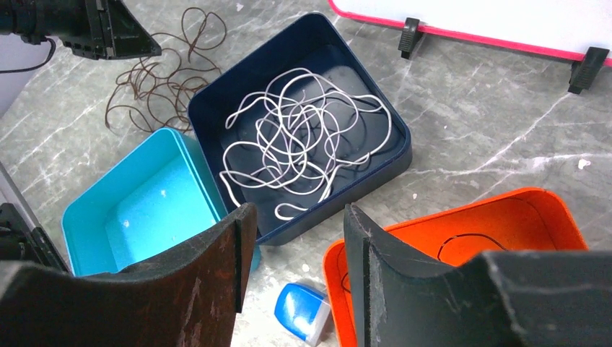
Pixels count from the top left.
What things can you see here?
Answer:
Plastic bins, white and brown cords, a blue-and-white object, black grippers
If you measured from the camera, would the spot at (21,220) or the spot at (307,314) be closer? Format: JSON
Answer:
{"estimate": "spot at (307,314)"}
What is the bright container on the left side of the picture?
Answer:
It is a light blue plastic bin that looks empty.
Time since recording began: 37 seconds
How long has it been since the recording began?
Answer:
It has been 37 seconds since the recording began.
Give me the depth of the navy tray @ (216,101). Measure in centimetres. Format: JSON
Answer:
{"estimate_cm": 37.0}
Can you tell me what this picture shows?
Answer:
Black gripper fingers reach over a grey marbled surface with several colourful plastic bins, some of them holding tangled cords or thin bands.
